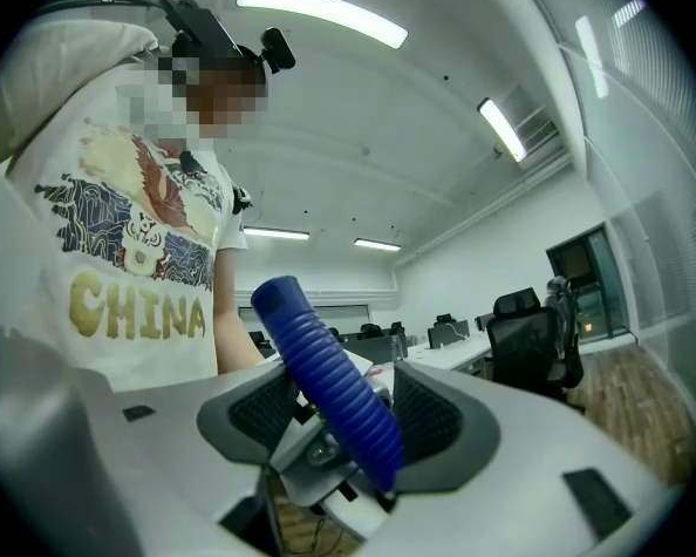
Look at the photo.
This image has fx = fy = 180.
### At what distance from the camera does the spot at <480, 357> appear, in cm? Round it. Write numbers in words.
one hundred twenty-five centimetres

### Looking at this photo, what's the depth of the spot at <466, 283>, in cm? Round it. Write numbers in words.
three hundred forty-eight centimetres

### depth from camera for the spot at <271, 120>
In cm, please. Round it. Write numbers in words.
one hundred seventy centimetres

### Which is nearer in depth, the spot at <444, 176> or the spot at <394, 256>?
the spot at <444, 176>

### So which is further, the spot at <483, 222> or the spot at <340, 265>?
the spot at <340, 265>

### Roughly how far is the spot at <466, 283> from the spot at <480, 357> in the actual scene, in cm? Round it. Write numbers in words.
two hundred seventy-four centimetres

